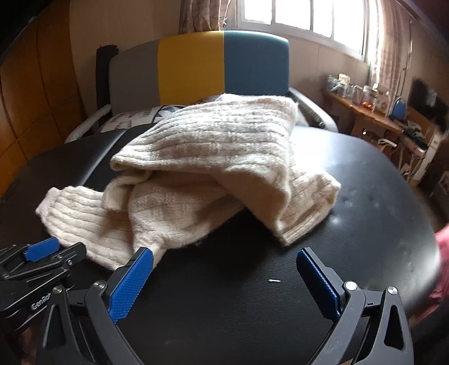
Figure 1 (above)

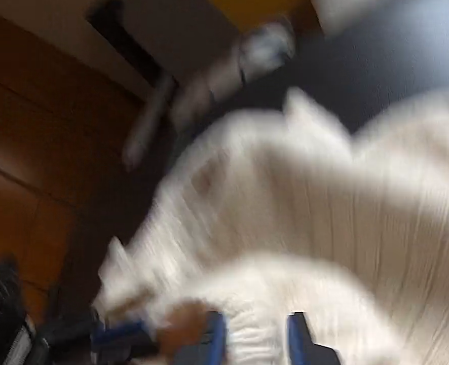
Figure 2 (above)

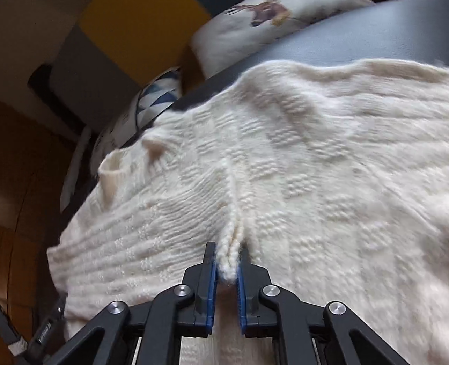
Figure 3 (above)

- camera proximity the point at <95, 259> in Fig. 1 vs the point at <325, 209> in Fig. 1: The point at <95, 259> in Fig. 1.
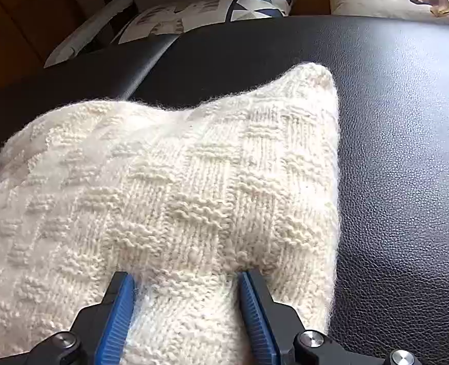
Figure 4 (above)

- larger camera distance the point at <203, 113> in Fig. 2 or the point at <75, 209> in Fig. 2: The point at <75, 209> in Fig. 2.
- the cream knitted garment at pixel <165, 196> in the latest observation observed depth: 132 millimeters.
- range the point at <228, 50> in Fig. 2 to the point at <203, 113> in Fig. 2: 542 millimeters.
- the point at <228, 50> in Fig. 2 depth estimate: 1013 millimeters.
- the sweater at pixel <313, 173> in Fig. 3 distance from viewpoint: 128 millimeters.
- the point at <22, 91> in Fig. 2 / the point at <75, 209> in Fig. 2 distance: 713 millimeters.
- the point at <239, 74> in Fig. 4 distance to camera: 356 millimeters.
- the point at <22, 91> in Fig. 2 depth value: 1353 millimeters.
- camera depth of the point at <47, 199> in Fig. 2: 1322 millimeters.
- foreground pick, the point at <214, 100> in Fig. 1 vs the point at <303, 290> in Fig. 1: The point at <303, 290> in Fig. 1.
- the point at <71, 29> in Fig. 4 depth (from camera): 1358 millimeters.
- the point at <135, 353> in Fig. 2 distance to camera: 197 millimeters.
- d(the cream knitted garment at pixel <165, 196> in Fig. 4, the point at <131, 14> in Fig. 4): 1157 millimeters.
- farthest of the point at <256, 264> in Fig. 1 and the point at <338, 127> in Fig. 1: The point at <338, 127> in Fig. 1.
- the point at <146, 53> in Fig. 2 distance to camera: 1230 millimeters.
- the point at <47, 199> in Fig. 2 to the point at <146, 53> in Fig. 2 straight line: 801 millimeters.
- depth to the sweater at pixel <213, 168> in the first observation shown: 185 millimeters.
